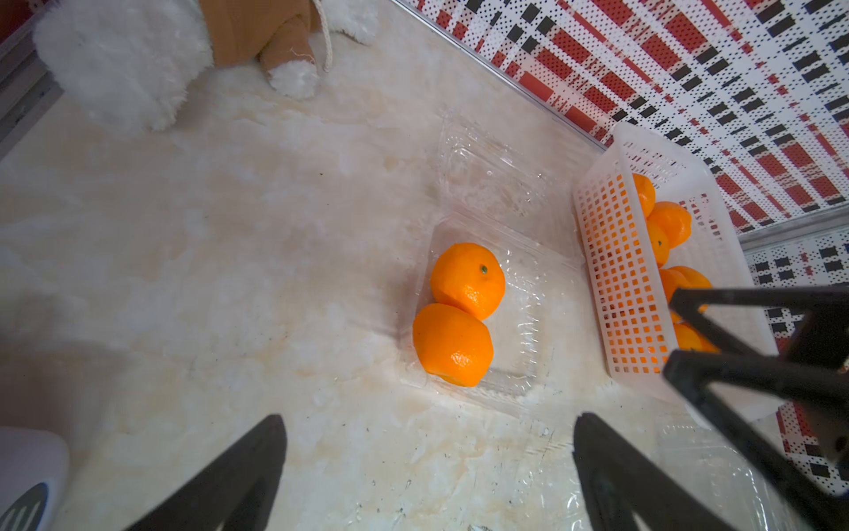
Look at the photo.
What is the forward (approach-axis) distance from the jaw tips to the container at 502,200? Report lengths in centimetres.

About 32.9 centimetres.

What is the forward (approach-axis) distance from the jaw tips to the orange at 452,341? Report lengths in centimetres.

About 12.9 centimetres.

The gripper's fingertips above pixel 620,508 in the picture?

Yes.

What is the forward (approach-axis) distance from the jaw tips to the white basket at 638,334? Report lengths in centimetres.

About 21.0 centimetres.

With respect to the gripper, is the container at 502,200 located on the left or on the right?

Right.

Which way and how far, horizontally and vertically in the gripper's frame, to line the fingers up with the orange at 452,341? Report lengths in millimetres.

Right 20 millimetres, down 77 millimetres.

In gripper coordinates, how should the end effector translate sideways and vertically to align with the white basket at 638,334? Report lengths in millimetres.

Right 242 millimetres, down 138 millimetres.

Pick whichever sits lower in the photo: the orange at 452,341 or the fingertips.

The fingertips.

